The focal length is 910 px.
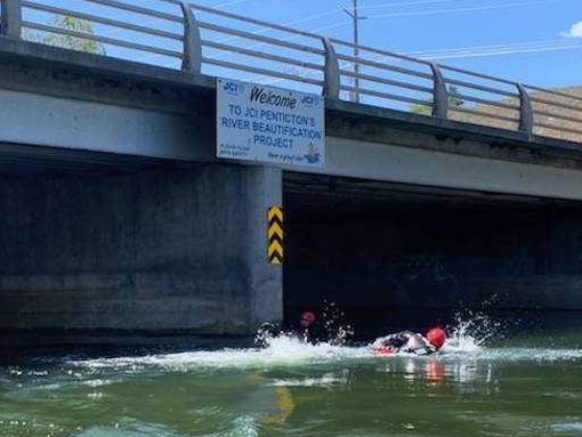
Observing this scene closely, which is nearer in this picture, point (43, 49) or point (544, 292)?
point (43, 49)

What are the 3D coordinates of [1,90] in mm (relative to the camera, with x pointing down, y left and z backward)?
(-1878, 4254, -13586)

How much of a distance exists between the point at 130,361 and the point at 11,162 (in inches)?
231

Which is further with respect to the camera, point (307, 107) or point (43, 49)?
point (307, 107)

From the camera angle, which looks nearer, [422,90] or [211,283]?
[211,283]

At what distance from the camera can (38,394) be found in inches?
417

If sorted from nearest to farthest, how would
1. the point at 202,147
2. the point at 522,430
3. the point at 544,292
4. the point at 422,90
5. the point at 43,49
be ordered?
the point at 522,430, the point at 43,49, the point at 202,147, the point at 422,90, the point at 544,292

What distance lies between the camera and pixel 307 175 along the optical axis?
18963 mm

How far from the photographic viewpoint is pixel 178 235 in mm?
17274

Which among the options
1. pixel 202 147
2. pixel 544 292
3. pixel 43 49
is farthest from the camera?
pixel 544 292

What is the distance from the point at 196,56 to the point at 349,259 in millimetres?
19271

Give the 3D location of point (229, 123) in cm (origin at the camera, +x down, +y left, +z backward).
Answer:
(-163, 105, -1583)

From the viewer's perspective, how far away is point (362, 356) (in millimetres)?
14618

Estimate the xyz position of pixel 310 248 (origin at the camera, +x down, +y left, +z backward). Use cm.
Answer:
(113, -76, -3485)

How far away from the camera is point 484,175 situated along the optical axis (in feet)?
74.8

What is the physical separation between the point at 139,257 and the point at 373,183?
5744 millimetres

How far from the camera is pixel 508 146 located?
75.4 ft

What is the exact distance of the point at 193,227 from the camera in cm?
1705

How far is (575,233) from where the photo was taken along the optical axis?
2871cm

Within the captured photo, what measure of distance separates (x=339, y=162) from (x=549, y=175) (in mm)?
8618

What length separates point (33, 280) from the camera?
20129 millimetres

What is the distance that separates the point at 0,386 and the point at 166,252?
632 centimetres

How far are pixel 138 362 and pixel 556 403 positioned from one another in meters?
6.65
